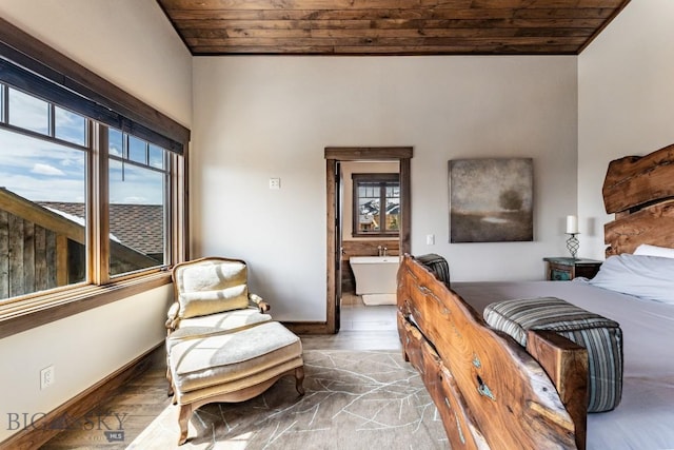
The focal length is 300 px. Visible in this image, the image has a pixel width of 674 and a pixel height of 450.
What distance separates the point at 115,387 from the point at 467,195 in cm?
359

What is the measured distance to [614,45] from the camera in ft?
9.35

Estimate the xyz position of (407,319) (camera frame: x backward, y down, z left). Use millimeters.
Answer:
(-2303, 732, -541)

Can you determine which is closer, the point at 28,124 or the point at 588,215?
the point at 28,124

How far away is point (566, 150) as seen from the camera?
10.9 ft

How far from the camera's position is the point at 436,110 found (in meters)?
3.31

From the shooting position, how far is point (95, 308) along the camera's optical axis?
2.02 m

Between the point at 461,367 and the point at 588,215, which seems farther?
the point at 588,215

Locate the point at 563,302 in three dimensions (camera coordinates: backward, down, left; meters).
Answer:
(-0.97, 0.25, -0.74)

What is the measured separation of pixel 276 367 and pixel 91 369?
123 cm

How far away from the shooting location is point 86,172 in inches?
82.3

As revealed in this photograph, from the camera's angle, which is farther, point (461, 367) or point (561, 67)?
point (561, 67)

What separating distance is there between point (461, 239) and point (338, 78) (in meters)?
2.25

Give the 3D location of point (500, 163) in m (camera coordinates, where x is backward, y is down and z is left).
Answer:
(-3.26, -0.67, -1.79)

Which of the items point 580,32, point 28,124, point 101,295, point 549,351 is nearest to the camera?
point 549,351

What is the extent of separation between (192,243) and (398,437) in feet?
8.92

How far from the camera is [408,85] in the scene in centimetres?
331

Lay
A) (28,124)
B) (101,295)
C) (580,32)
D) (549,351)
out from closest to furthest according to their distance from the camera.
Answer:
(549,351) < (28,124) < (101,295) < (580,32)

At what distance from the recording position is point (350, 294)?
16.8 ft

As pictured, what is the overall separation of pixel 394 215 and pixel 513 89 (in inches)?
130

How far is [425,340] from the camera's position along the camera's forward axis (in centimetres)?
179

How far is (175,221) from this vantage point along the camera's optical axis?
311cm

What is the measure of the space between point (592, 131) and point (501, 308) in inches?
128
